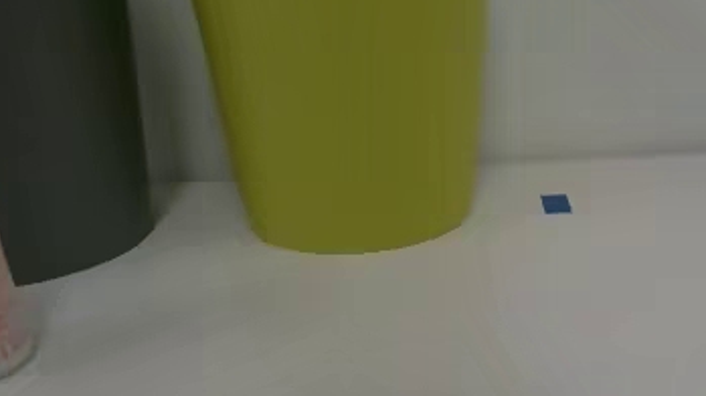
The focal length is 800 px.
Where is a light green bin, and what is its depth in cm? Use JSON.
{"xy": [342, 21], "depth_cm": 42.5}
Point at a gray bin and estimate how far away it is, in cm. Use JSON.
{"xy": [35, 21], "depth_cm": 42.5}
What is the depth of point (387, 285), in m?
0.455
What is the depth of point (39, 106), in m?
0.443
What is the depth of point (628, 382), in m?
0.353
